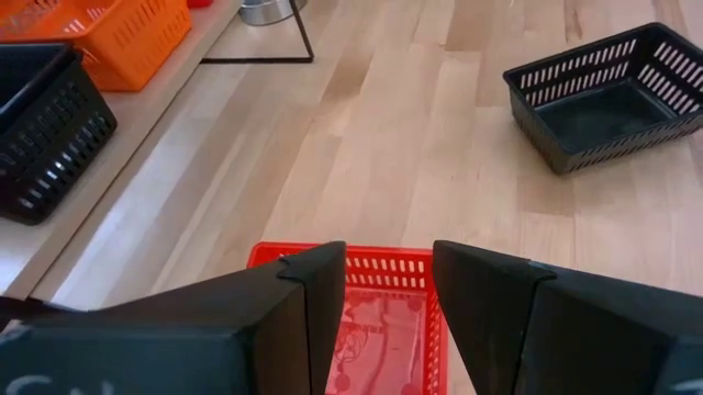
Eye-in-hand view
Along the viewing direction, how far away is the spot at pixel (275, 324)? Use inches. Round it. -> 2 inches
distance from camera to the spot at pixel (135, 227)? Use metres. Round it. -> 0.41 metres
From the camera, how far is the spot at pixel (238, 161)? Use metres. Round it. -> 0.45 metres
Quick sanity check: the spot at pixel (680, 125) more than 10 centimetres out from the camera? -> yes
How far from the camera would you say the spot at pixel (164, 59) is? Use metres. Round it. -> 0.31 metres
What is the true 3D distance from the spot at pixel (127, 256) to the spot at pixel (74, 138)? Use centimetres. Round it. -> 21 centimetres
